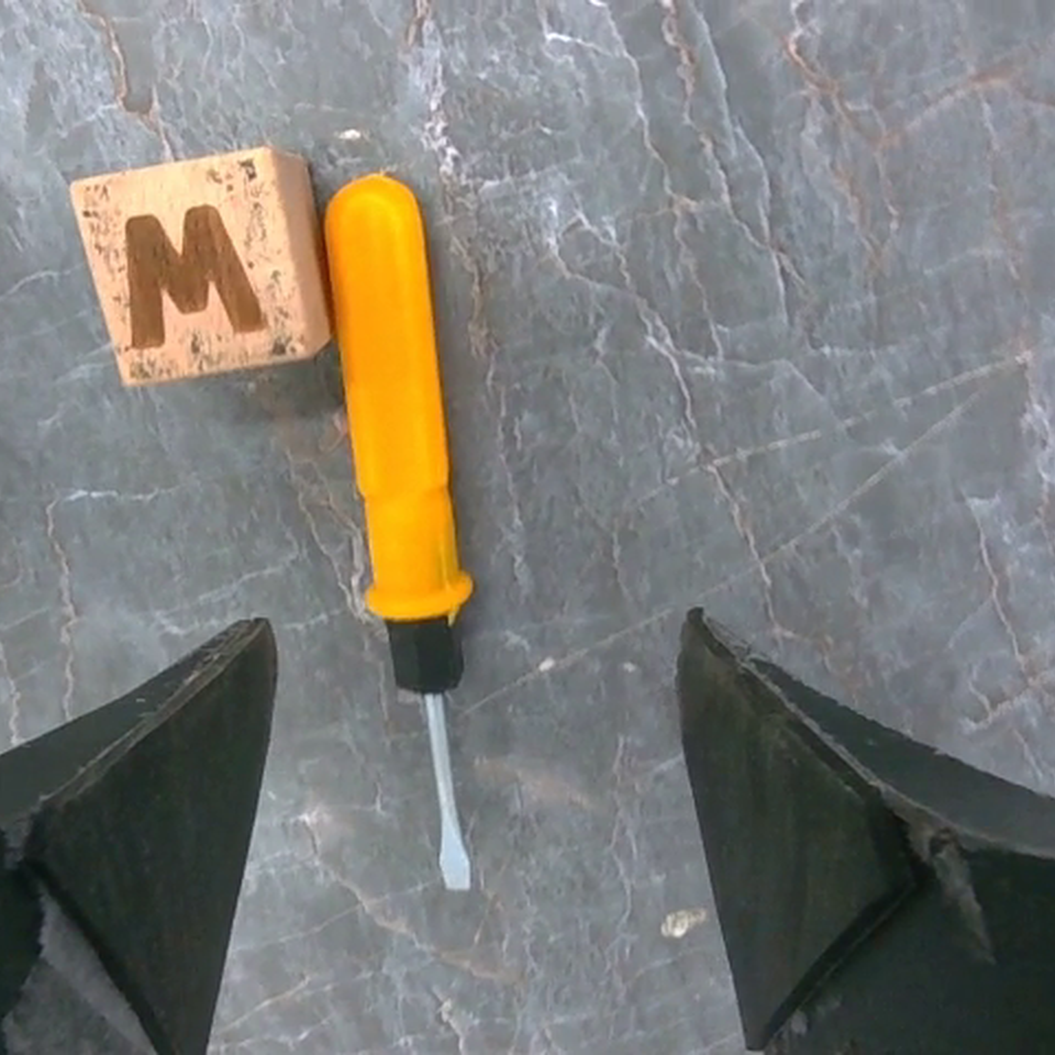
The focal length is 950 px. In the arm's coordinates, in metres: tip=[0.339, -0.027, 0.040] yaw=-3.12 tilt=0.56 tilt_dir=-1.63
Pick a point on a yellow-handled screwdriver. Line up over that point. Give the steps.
Yellow-handled screwdriver: at (420, 581)
Spot straight below the gripper: (468, 583)
Offset right in the image ≈ -0.009 m
Offset up in the image ≈ 0.002 m
Image right, in the arm's axes = (cos(yaw), sin(yaw)) = (cos(-3.12), sin(-3.12)) = (-1.000, -0.022)
Image up, in the arm's axes = (-sin(yaw), cos(yaw)) = (0.022, -1.000)
Move = offset right × image right + offset up × image up = -0.009 × (-1.000, -0.022) + 0.002 × (0.022, -1.000) = (0.009, -0.002) m
Target = tip + move = (0.339, -0.027) + (0.009, -0.002) = (0.348, -0.029) m
Length of the move = √(0.009² + (-0.002)²) = 0.009 m
Lined up before the move (within 0.02 m)? 0.009 < 0.02, so yes
